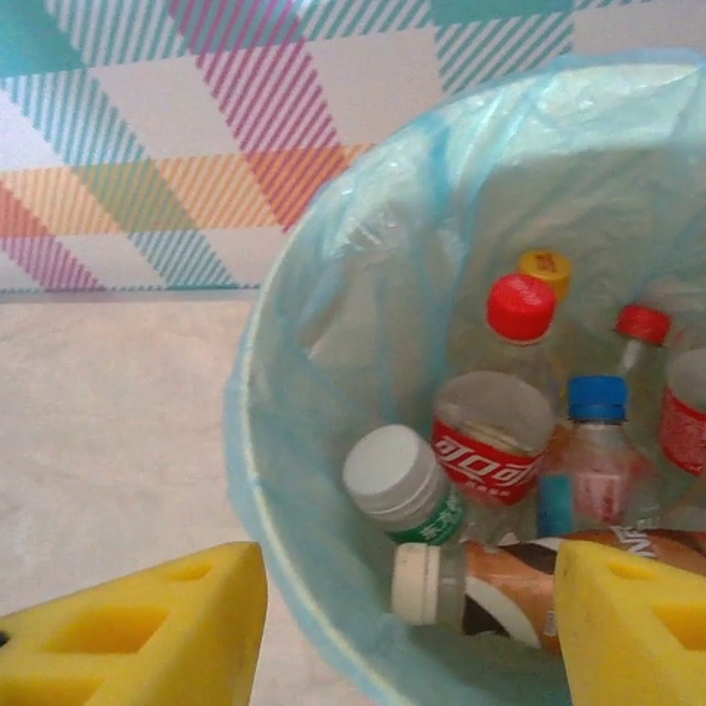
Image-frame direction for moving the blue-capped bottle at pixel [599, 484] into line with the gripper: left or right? left
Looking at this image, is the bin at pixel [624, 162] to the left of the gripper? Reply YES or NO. NO.
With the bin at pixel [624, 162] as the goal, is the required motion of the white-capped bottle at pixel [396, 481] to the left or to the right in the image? right
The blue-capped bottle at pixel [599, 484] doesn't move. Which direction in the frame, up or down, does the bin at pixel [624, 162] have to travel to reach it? down
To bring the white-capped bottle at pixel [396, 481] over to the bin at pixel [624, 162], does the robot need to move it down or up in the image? up
